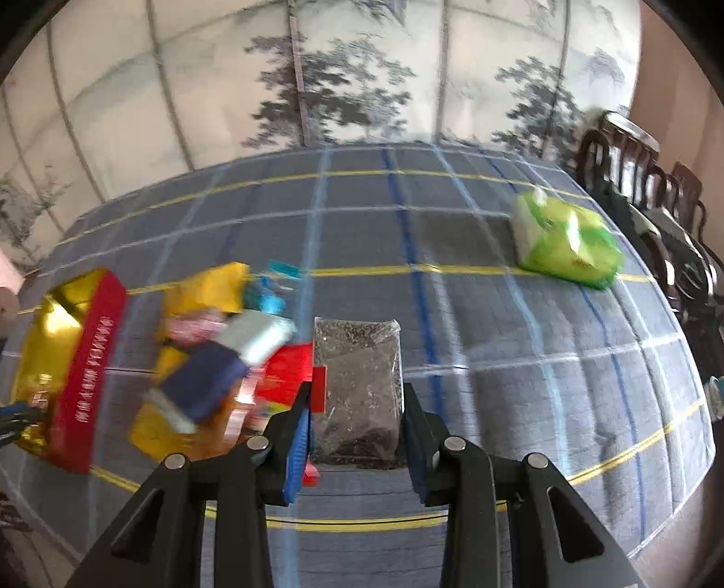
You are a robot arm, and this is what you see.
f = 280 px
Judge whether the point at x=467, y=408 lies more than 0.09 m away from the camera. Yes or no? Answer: Yes.
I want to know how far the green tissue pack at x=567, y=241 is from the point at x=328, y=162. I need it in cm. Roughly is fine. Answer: About 38 cm, straight-line.
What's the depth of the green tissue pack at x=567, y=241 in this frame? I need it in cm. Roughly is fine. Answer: Around 24 cm.
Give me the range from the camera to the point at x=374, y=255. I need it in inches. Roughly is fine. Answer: Looks like 11 in.
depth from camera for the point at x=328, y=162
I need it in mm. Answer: About 440 mm.
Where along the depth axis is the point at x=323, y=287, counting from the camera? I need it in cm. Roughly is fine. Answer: It's 26 cm away.
